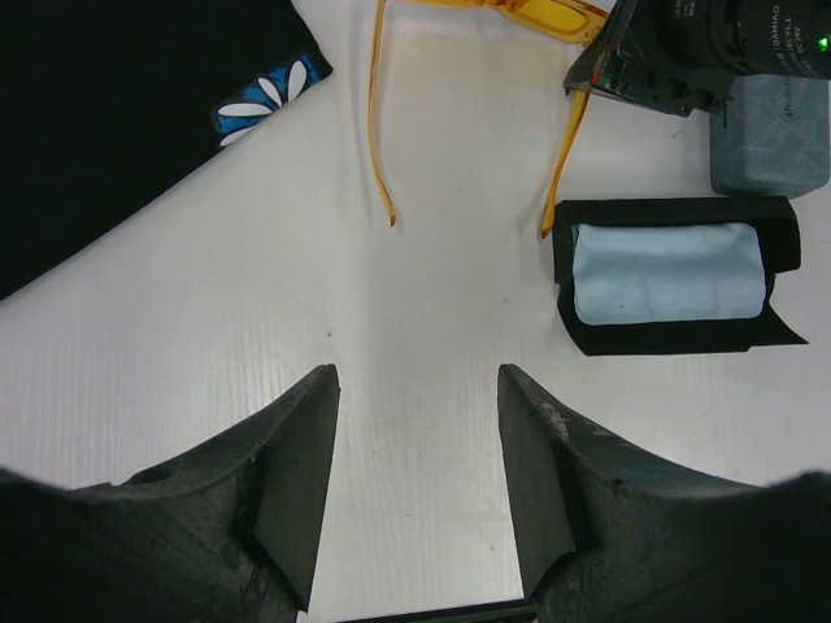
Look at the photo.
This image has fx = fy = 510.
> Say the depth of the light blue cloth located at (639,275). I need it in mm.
335 mm.
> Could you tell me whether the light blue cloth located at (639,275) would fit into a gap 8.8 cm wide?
Yes.
